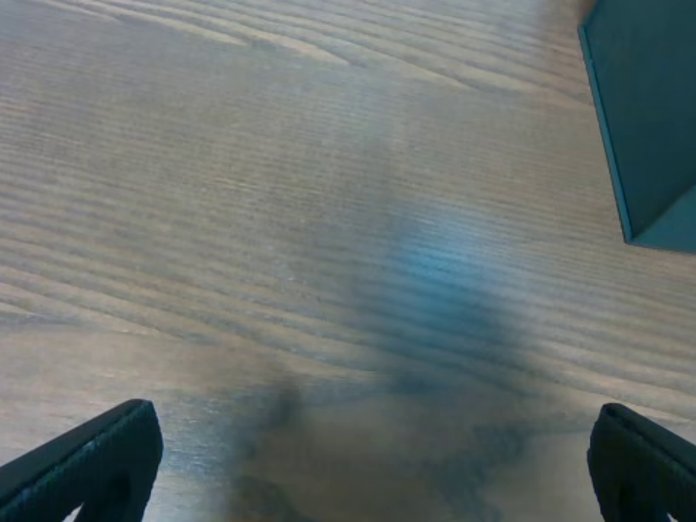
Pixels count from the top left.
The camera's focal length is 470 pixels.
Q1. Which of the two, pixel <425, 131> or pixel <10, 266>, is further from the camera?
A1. pixel <425, 131>

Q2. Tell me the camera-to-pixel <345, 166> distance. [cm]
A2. approximately 23.7 cm

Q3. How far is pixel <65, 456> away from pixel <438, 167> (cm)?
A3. approximately 20.8 cm

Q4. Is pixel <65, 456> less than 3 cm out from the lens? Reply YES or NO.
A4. NO

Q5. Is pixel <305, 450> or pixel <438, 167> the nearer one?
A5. pixel <305, 450>

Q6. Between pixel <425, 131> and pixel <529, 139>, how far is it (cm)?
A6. approximately 6.0 cm

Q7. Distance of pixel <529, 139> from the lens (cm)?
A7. approximately 25.9 cm

